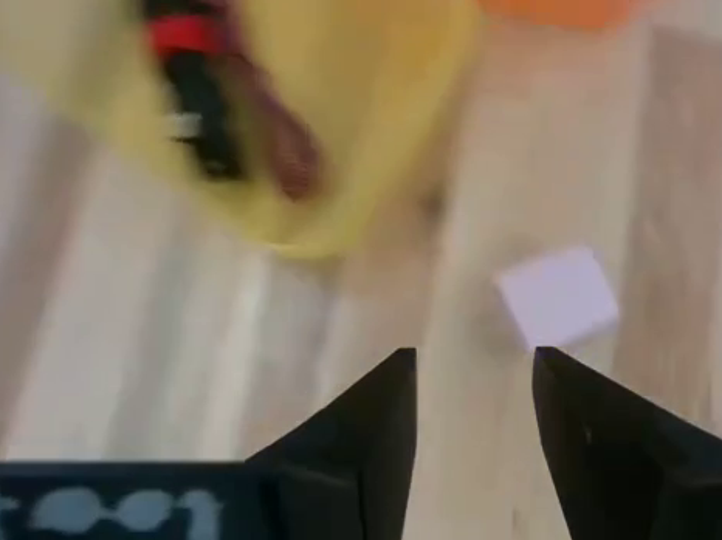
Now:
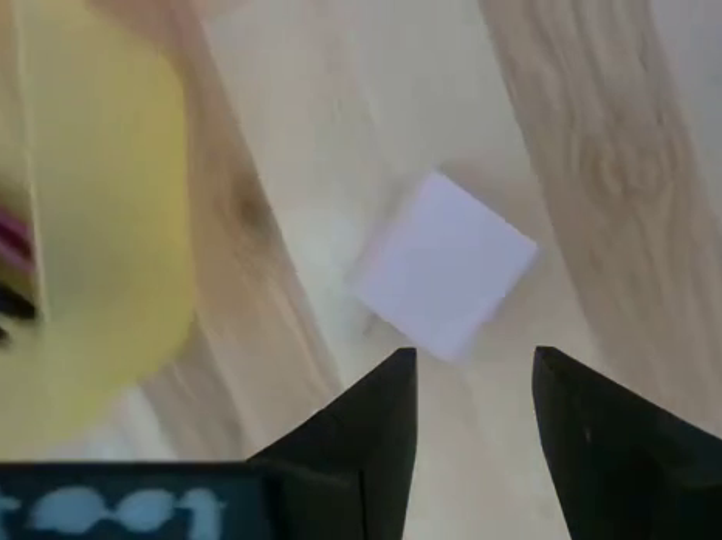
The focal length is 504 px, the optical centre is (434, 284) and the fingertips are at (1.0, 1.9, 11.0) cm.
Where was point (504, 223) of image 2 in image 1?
[607, 287]
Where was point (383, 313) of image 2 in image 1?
[515, 306]
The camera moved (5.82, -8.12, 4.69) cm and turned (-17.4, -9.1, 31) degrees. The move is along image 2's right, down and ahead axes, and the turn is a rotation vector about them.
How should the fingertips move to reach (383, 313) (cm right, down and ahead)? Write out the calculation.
Match in image 1: (515, 306)
Lens distortion: small
Corrected for the turn = (515, 306) rotated by (17.4, 9.1, -31) degrees = (559, 82)
Parallax in y = 82 - 313 = -231 px
Pixels from centre = 82 - 284 = -202 px
Depth = (focal length × move down - pixels from centre × move ahead) / parallax = (504 × (-8.12) - (-202) × 4.69) / (-231) = (-4092.48 - (-947.38)) / (-231) = -3145.1 / (-231) = 13.6 cm
Right of the camera = (x - centre x) × depth / focal length = (383 - 434) × 13.6 / 504 = -1.4 cm
Down from the camera = (y - centre y) × depth / focal length = (313 - 284) × 13.6 / 504 = 0.8 cm
Offset = (right, down, depth) - fingertips = (-1.4, 0.8, 13.6) - (1.0, 1.9, 11.0) = (-2.4, -1.1, 2.6) cm
Between the fingers? no
